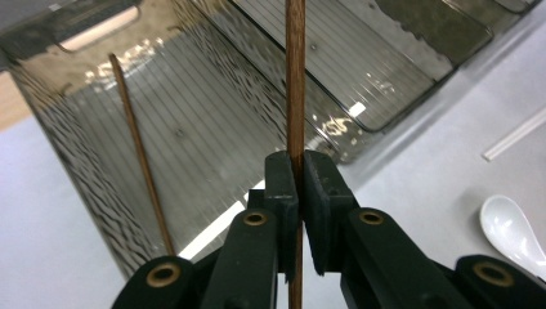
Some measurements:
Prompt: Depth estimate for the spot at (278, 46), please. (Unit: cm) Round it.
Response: 23

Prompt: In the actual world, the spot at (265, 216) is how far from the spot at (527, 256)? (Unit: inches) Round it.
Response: 11

